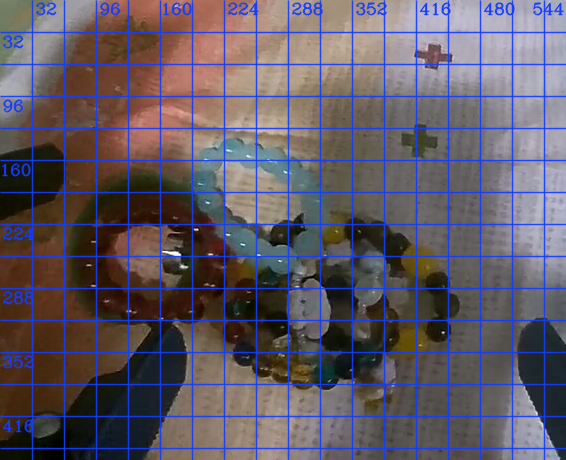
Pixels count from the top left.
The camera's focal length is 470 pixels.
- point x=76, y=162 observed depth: 241 mm
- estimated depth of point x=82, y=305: 208 mm
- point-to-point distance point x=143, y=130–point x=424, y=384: 186 mm
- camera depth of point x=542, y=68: 209 mm
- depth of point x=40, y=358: 200 mm
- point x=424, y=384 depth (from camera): 167 mm
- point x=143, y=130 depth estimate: 242 mm
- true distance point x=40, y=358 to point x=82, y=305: 35 mm
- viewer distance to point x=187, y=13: 275 mm
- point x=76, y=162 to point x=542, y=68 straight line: 257 mm
